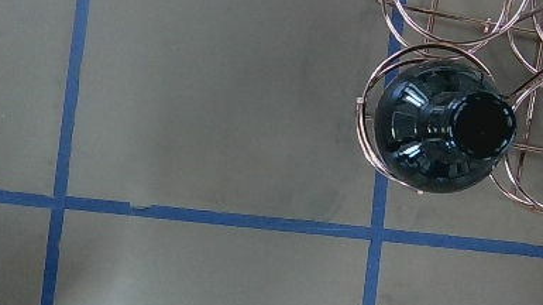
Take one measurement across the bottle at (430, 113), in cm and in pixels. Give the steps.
True size ≈ 7.4 cm
Edge pixels: (399, 72), (481, 180)
Apparent size = √((481 - 399)² + (180 - 72)²) = 136 px
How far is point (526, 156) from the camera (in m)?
0.500
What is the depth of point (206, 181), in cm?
50.0
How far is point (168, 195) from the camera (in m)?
0.500
